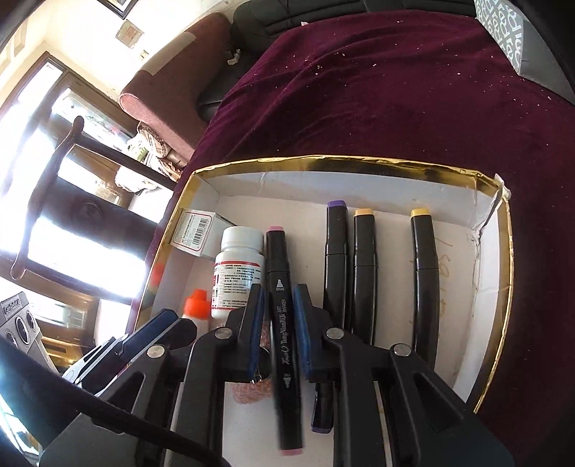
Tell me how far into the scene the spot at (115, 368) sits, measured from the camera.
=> 112 mm
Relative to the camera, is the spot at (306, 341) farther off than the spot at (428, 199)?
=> nope
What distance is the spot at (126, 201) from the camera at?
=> 2253 mm
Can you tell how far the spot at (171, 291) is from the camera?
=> 173 mm
